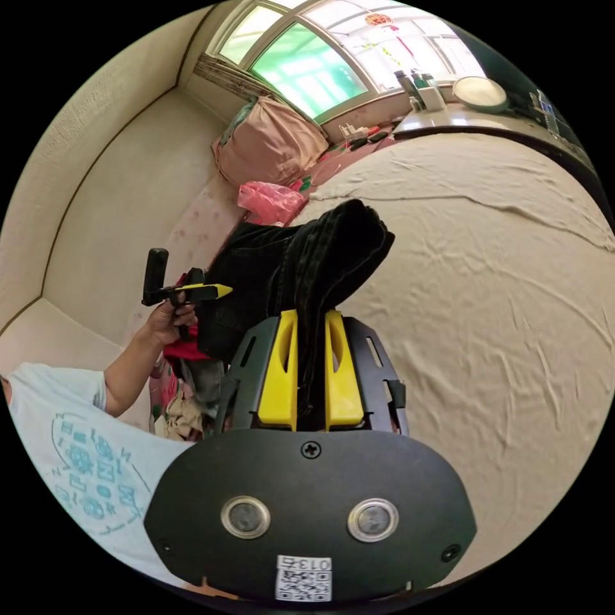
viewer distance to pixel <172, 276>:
225.3 cm
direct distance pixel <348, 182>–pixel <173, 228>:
257.9 cm
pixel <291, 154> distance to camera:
147.7 cm
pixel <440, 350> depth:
27.8 cm
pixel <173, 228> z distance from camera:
201.7 cm
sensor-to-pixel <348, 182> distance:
71.7 cm
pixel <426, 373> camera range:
27.8 cm
